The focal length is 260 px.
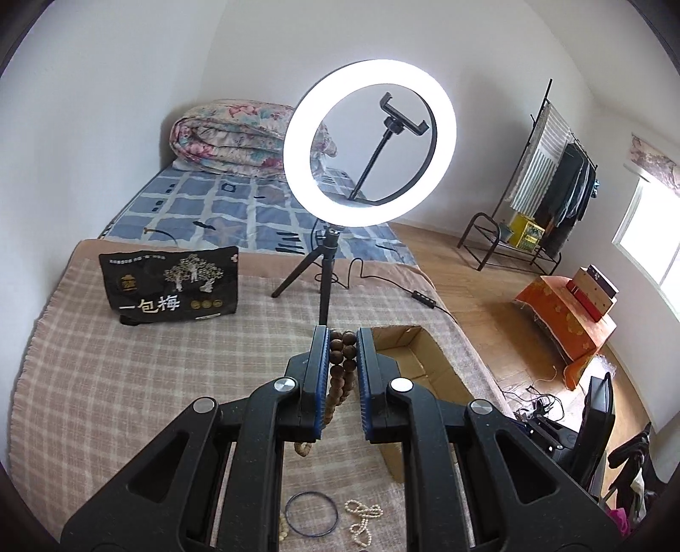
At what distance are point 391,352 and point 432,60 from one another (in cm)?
179.6

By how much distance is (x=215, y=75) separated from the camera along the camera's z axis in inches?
40.88

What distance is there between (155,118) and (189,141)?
194mm

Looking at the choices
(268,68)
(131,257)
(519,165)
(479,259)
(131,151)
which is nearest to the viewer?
(131,257)

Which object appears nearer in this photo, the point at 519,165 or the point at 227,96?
the point at 227,96

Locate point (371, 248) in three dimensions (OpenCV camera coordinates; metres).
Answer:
(0.098, -0.063, 0.845)

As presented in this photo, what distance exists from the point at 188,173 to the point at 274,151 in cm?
38.7

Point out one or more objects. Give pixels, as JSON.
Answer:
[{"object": "window", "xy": [650, 251]}, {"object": "lit ring light", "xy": [370, 136]}]

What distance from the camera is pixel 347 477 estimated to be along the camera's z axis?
10.72 inches

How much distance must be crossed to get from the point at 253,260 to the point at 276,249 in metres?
0.10

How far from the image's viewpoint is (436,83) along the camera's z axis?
0.838ft

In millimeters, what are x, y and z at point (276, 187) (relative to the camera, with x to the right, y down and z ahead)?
(-271, -333, 1037)

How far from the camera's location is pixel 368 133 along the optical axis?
1.54m

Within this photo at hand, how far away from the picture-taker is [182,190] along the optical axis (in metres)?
0.80

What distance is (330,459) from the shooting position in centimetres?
28.9

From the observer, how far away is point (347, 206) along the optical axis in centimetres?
37.5

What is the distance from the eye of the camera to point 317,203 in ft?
1.15

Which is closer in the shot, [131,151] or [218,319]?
[218,319]
